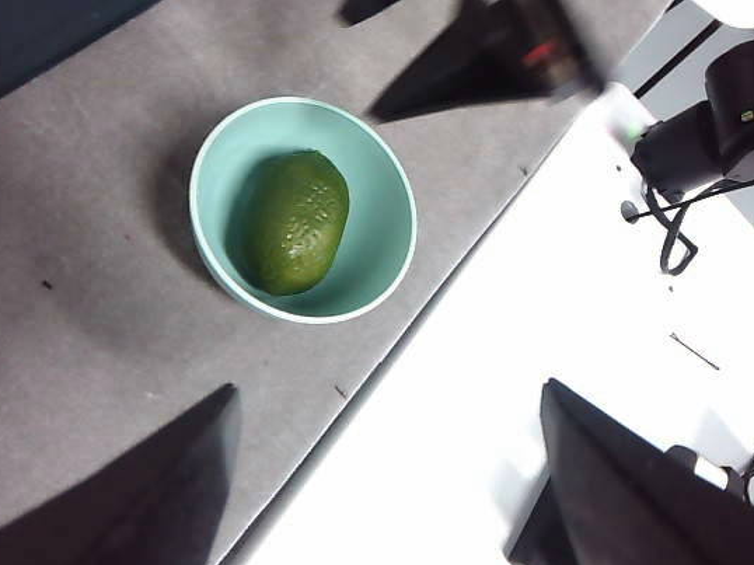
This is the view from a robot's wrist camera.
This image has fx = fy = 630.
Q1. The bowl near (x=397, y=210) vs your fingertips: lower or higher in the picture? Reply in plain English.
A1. In the picture, the bowl near (x=397, y=210) appears higher than the fingertips.

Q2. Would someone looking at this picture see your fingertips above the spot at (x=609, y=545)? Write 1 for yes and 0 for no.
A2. 1.

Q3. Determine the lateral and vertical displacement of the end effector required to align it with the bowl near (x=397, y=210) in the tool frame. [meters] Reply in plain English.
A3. Move the gripper 0.001 metres right and 0.035 metres down.

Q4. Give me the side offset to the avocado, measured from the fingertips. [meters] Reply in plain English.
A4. It's 0.050 metres left.

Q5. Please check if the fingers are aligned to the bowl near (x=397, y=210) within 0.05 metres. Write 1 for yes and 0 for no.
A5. 1

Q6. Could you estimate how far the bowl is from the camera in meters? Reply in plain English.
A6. Somewhere near 0.355 metres.

